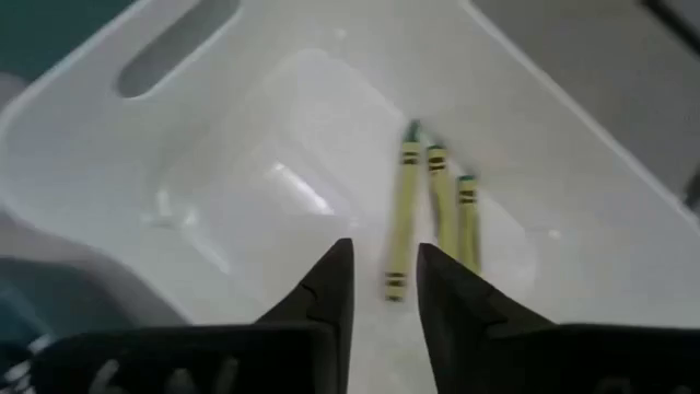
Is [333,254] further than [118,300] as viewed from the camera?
No

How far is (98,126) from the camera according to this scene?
121 mm

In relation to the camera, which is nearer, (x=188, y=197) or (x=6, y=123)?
(x=6, y=123)

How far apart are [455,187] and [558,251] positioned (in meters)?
0.06

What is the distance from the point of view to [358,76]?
0.19m

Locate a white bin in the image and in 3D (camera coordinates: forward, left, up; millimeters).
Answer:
(275, 122), at (184, 41, 40)

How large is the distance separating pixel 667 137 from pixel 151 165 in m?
0.31

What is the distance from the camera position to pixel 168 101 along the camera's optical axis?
0.14 metres

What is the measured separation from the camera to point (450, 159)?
18.8 cm

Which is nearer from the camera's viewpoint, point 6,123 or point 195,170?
point 6,123

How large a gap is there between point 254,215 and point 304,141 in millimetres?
46

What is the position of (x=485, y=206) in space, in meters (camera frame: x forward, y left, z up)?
(0.190, -0.071, -0.004)

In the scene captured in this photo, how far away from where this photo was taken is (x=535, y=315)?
64 millimetres

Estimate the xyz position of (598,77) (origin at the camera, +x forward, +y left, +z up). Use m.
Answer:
(0.226, -0.158, 0.078)

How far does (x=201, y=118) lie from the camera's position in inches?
6.86

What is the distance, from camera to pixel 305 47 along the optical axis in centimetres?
19.3

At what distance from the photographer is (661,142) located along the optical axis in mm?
227

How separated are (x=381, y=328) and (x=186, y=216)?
11.1cm
